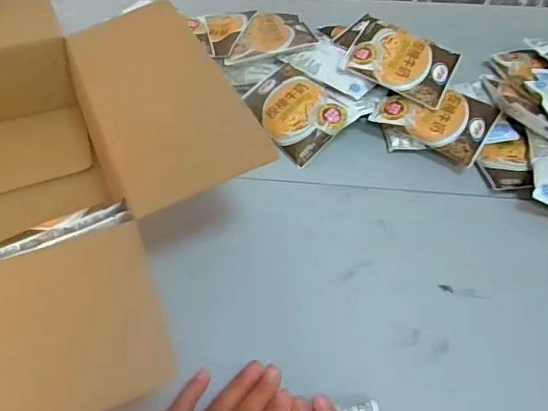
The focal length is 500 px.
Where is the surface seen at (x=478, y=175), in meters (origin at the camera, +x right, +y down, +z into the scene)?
(0.244, -0.040, 0.645)

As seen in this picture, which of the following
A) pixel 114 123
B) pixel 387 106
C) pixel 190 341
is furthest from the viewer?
pixel 387 106

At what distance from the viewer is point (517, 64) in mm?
798

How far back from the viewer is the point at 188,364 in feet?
1.767

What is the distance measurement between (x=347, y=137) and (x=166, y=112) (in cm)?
29.2

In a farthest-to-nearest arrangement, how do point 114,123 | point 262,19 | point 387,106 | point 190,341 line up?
point 262,19 > point 387,106 > point 190,341 > point 114,123

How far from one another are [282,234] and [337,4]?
2.482 ft

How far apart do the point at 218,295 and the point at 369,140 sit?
0.947 feet

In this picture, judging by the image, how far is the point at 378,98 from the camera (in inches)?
26.65

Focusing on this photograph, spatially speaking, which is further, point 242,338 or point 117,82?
point 242,338

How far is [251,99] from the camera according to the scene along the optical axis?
25.99 inches

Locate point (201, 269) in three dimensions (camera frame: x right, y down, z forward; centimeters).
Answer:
(-8.3, 6.9, 55.5)

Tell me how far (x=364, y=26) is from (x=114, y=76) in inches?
14.91

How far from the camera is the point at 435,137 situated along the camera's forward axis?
64.6 cm

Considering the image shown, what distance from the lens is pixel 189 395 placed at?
1.355 ft

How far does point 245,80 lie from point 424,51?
23.9 centimetres

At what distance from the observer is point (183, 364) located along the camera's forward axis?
53.8cm

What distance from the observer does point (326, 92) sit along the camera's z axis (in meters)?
0.664

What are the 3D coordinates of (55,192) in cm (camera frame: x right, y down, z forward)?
(-25.7, -1.5, 55.6)

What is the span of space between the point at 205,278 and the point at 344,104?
29.3 cm

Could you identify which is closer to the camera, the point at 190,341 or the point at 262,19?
the point at 190,341

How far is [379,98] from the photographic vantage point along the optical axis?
0.677 m
